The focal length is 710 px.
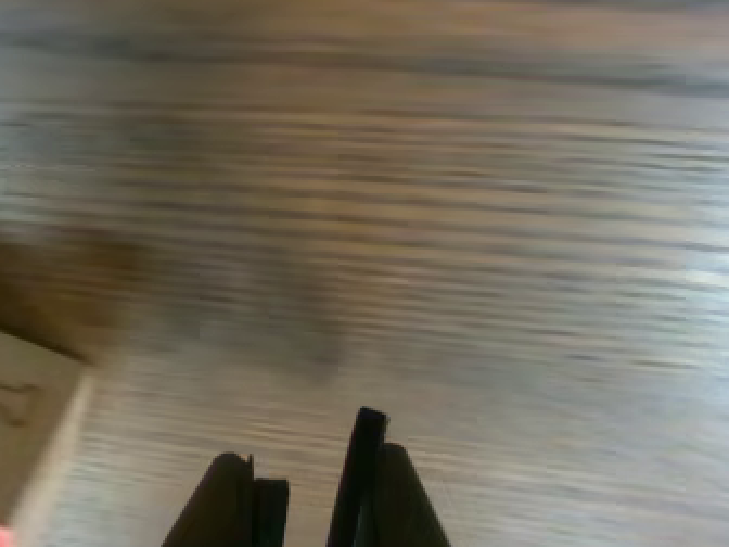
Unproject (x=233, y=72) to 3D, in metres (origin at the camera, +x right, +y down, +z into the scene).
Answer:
(-0.015, -0.023, 0.080)

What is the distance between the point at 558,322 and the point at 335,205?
1.35 inches

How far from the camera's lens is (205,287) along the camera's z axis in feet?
0.327

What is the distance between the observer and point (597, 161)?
0.085m

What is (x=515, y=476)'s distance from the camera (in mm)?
119

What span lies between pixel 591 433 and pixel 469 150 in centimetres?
5.1

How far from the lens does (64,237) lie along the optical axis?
0.315 feet

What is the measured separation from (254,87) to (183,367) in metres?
0.050

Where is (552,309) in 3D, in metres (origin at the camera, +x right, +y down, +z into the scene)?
(0.024, 0.005, 0.098)

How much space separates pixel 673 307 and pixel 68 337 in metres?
0.087

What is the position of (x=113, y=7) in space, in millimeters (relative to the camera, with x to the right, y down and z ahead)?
(-29, -30, 76)

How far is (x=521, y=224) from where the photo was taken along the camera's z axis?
0.090 m

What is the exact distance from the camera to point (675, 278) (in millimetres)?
94

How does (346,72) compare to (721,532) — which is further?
(721,532)

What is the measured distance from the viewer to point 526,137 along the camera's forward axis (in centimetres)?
8.3

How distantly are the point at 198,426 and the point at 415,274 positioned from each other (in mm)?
49

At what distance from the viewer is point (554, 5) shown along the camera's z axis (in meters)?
0.074

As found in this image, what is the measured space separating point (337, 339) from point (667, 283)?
0.143ft

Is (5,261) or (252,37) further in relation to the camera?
(5,261)

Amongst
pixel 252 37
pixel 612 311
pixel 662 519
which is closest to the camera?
pixel 252 37

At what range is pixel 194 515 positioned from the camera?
0.071m

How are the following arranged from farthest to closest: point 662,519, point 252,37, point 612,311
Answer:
point 662,519 → point 612,311 → point 252,37
